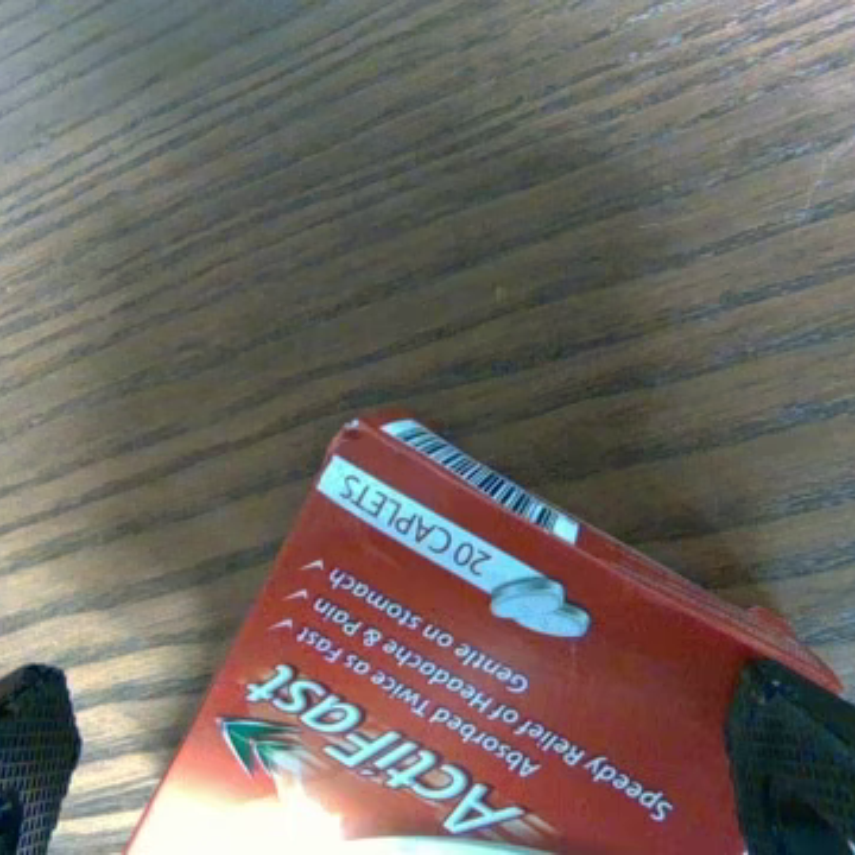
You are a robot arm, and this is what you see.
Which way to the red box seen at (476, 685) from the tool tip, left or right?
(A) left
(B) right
B
